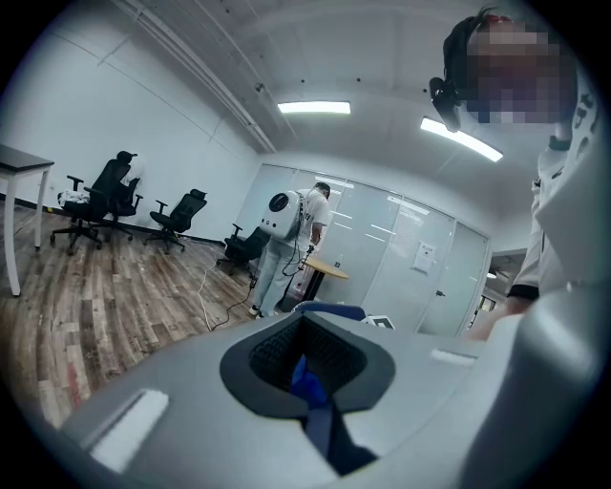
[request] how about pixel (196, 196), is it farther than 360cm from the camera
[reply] no
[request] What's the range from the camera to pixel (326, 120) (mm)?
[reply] 2652mm
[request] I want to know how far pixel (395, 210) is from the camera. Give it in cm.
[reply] 227.9cm
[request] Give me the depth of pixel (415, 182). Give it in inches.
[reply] 86.3in
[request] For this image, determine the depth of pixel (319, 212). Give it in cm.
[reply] 129.5cm
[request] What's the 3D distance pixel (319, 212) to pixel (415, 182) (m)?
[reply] 2.354m
